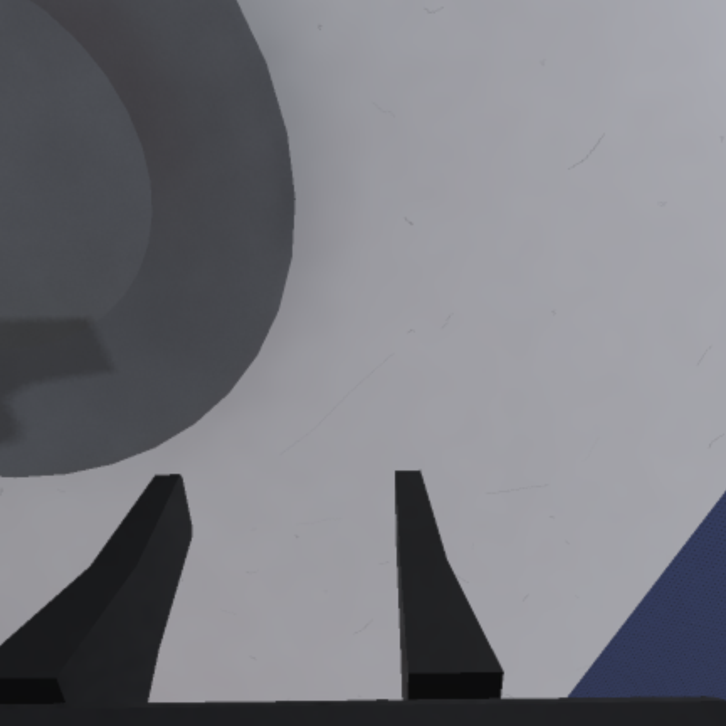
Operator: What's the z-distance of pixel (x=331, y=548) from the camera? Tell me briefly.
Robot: Around 25.9 cm.
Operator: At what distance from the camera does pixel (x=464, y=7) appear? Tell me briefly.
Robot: Roughly 16.2 cm from the viewpoint.
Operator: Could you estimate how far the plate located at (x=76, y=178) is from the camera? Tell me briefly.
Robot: Somewhere near 17.8 cm.
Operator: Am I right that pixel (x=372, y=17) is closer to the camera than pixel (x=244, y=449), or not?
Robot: Yes.
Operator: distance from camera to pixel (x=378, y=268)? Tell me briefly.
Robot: 19.8 cm from the camera.
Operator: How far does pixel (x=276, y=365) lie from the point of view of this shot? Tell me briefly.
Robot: Depth: 21.5 cm.
